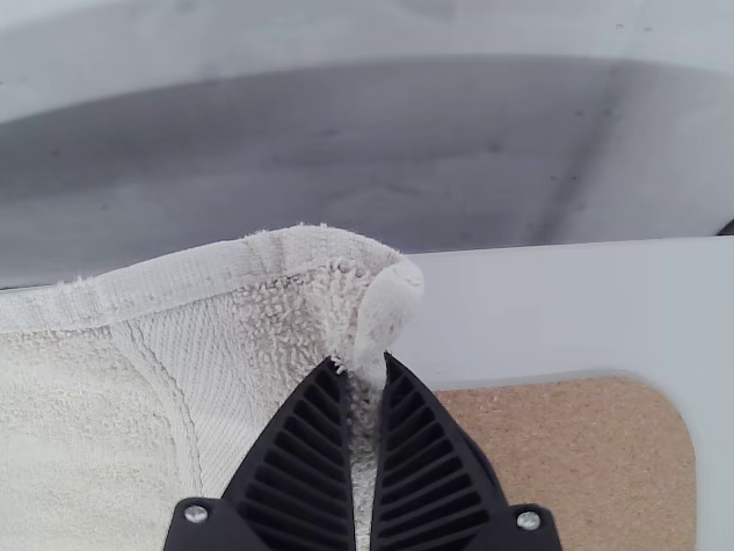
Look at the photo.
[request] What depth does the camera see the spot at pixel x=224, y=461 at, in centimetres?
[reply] ~21.4 cm.
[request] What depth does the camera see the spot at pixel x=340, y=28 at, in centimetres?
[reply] ~41.9 cm.
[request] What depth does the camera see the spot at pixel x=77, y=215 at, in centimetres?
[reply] ~62.6 cm.
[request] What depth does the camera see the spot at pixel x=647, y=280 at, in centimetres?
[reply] ~25.1 cm.
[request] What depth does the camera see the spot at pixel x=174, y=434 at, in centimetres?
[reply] ~22.3 cm.
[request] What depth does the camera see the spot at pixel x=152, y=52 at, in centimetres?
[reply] ~41.7 cm.
